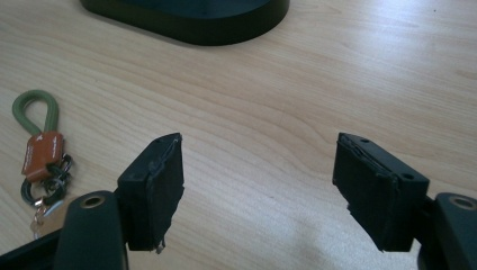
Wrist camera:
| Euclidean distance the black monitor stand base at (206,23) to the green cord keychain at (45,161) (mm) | 169 |
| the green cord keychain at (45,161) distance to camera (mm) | 169 |
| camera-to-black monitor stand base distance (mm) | 222 |
